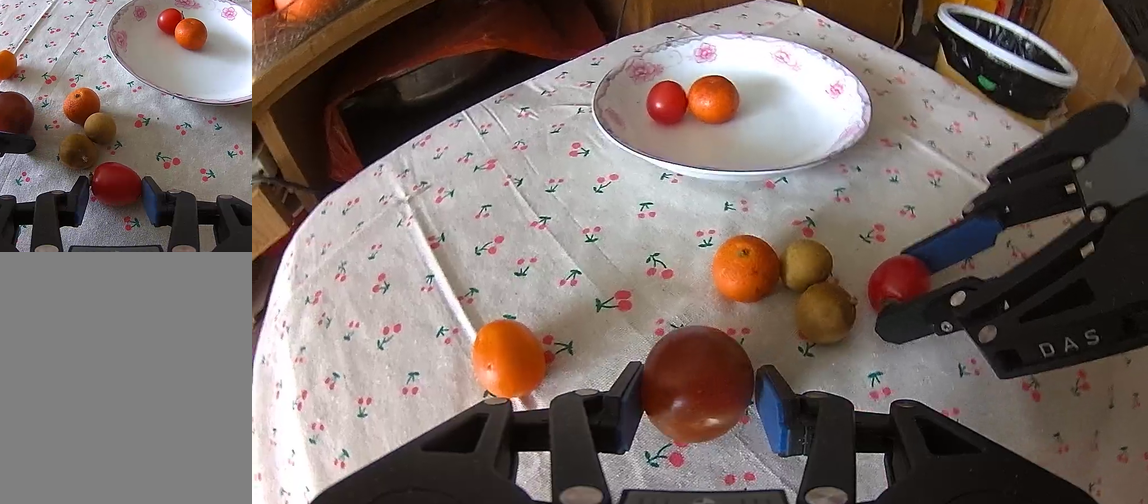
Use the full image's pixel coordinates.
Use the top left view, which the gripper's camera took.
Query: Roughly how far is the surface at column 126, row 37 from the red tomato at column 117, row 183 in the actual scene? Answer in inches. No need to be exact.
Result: Approx. 6 inches.
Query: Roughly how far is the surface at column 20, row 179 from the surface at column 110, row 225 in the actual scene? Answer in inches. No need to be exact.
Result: Approx. 3 inches.
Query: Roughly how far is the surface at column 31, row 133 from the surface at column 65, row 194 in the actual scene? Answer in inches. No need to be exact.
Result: Approx. 5 inches.
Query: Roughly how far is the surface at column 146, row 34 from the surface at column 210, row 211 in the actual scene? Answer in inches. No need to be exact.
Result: Approx. 8 inches.
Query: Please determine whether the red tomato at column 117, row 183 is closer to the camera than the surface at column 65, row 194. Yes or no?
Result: No.
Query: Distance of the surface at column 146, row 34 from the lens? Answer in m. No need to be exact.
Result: Approx. 0.25 metres.
